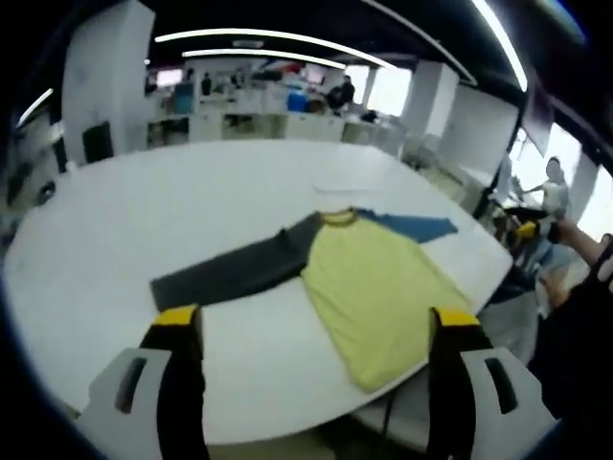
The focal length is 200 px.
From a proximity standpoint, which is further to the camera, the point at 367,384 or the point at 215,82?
the point at 215,82

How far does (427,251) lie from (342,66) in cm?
670.2

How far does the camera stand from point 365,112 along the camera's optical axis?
293.8cm

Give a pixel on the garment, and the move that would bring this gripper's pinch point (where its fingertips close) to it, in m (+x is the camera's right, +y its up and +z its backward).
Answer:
[374, 287], offset (0.126, -0.080, -0.267)

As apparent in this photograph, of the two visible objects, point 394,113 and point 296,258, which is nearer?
point 296,258

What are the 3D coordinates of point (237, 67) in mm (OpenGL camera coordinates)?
(-2317, 4727, -4470)

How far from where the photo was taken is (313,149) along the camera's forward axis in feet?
3.424

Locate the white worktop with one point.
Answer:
[144, 201]

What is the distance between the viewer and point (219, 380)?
20.3 cm

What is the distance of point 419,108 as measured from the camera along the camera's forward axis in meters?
3.569

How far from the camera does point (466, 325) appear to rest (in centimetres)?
7.3

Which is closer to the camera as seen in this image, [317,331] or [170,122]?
[317,331]

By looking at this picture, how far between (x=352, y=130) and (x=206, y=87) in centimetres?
486.9

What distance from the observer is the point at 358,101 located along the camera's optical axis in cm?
518.5

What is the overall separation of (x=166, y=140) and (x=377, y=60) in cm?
553.8

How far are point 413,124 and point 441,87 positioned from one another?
116.2 cm

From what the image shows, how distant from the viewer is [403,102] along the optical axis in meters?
4.197

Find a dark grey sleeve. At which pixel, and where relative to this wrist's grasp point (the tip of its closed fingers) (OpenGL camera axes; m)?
(230, 273), offset (-0.157, -0.043, -0.234)

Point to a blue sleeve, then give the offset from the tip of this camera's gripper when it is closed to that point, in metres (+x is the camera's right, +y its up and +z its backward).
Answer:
[412,227], offset (0.319, 0.040, -0.477)

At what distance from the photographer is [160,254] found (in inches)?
13.65

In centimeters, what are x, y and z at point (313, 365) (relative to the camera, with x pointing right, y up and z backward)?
(0.0, -21.4, -25.5)
